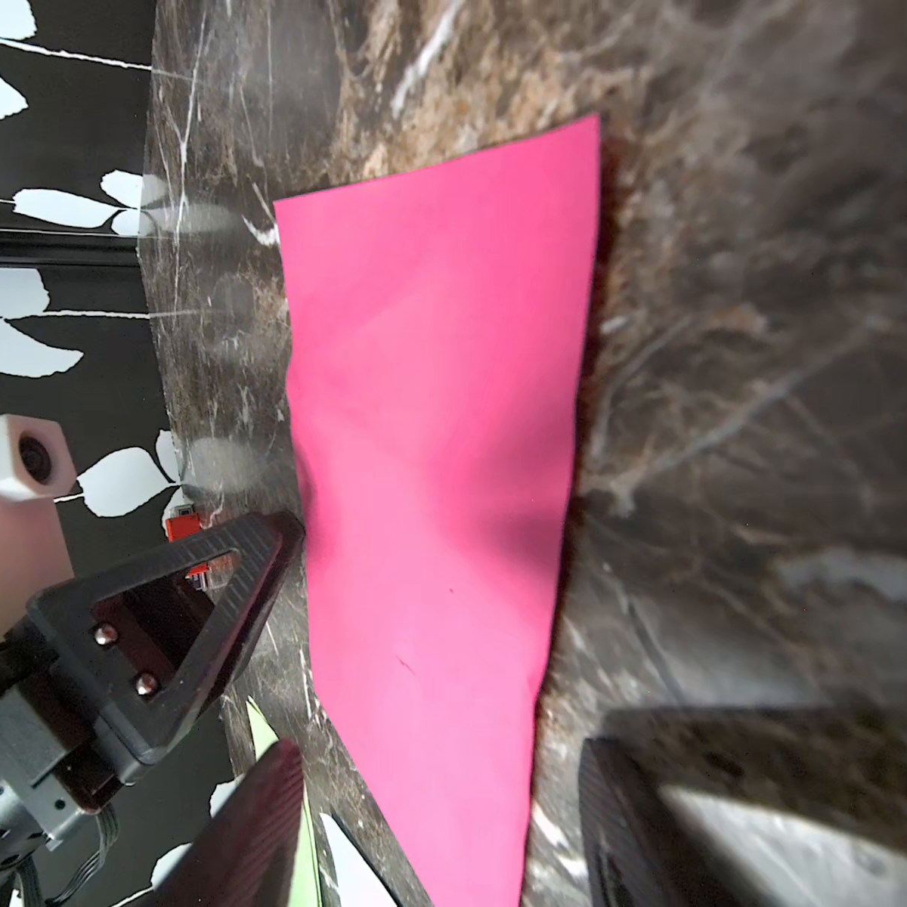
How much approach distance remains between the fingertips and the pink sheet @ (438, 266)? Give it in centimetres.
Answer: Around 5.7 cm.
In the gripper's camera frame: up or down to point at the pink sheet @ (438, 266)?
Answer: Up.
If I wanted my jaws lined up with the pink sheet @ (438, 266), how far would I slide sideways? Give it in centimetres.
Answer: 0.1 cm to the left.
